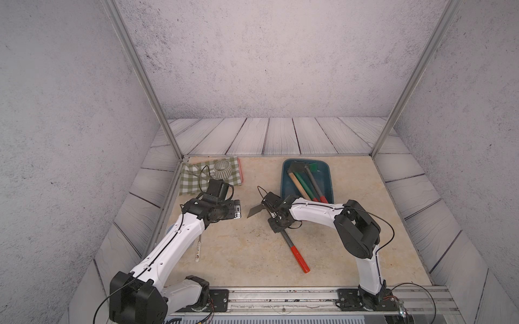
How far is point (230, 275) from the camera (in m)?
0.812
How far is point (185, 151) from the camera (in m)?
1.257
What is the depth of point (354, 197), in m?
1.042
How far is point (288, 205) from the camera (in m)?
0.680
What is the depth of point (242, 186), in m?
1.091
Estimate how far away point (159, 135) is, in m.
1.059
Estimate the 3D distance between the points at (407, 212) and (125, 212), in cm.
124.2
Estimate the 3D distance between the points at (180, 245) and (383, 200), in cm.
97.7
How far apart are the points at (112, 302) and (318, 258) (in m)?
0.696
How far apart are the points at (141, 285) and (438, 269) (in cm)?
103.1
